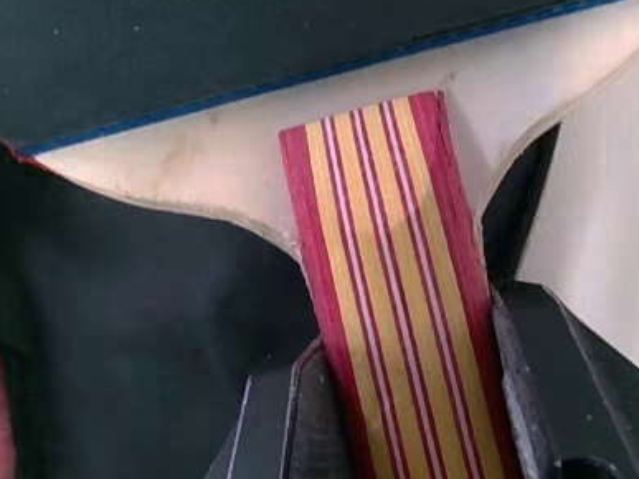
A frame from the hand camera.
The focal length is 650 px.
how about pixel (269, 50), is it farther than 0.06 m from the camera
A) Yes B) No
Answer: A)
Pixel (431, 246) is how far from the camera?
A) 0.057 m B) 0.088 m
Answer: B)
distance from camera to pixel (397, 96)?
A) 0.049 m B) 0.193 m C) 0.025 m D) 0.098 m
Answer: D)
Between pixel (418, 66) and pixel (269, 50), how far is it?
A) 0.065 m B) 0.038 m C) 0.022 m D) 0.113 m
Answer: C)
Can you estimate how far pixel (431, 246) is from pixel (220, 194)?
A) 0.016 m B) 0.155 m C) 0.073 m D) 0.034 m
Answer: D)
